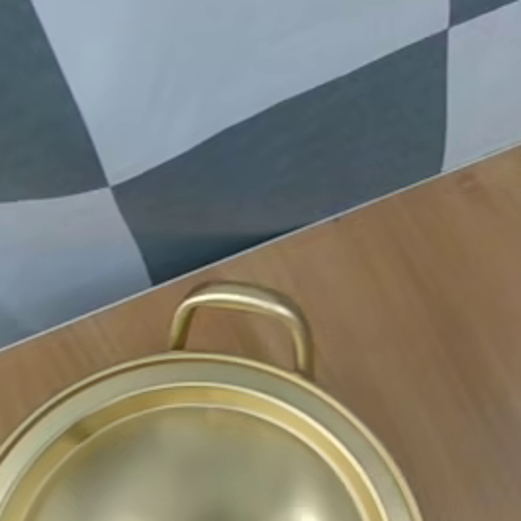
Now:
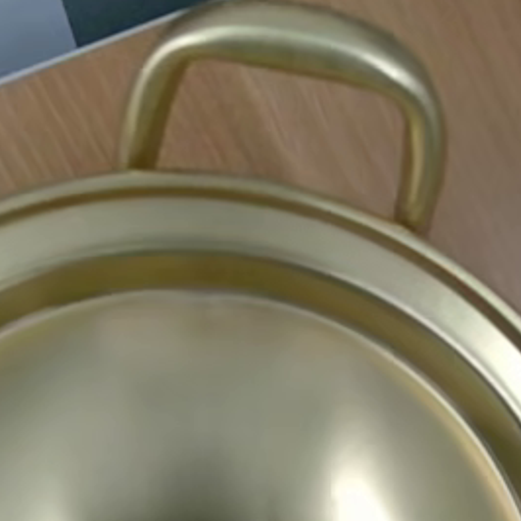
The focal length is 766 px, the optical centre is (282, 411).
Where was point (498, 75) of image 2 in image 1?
[387, 292]
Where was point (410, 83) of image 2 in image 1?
[290, 315]
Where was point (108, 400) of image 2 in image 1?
[160, 458]
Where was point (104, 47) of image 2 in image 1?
[166, 287]
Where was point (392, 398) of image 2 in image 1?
[298, 456]
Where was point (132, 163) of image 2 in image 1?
[173, 347]
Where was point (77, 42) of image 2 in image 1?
[151, 283]
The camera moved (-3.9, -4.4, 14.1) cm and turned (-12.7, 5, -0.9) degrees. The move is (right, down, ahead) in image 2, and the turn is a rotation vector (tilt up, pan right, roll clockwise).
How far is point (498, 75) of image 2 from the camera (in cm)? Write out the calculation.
In image 1: (387, 292)
Lens distortion: small
With the camera's turn undone = (387, 292) rotated by (12.7, -5, 0.9) degrees = (327, 112)
Parallax in x = 327 - 498 = -171 px
Pixels from centre = 327 - 282 = 45 px
Depth = (focal length * move right - pixels from centre * move ahead) / parallax = (766 * (-3.9) - 45 * 14.1) / (-171) = (-2987.4 - 634.5) / (-171) = -3621.9 / (-171) = 21.2 cm
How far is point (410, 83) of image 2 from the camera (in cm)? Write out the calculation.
In image 1: (290, 315)
Lens distortion: small
With the camera's turn undone = (290, 315) rotated by (12.7, -5, 0.9) degrees = (224, 134)
Parallax in x = 224 - 410 = -186 px
Pixels from centre = 224 - 282 = -58 px
Depth = (focal length * move right - pixels from centre * move ahead) / parallax = (766 * (-3.9) - (-58) * 14.1) / (-186) = (-2987.4 - (-817.8)) / (-186) = -2169.6 / (-186) = 11.7 cm
